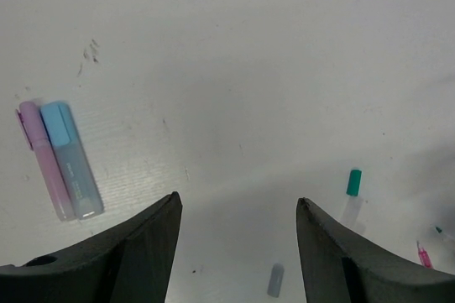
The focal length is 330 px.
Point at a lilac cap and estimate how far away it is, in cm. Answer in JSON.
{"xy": [28, 115], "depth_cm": 31.4}
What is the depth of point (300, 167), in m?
0.378
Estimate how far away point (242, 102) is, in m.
0.371
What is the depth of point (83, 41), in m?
0.341
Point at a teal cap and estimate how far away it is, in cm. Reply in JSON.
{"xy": [56, 115], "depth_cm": 31.6}
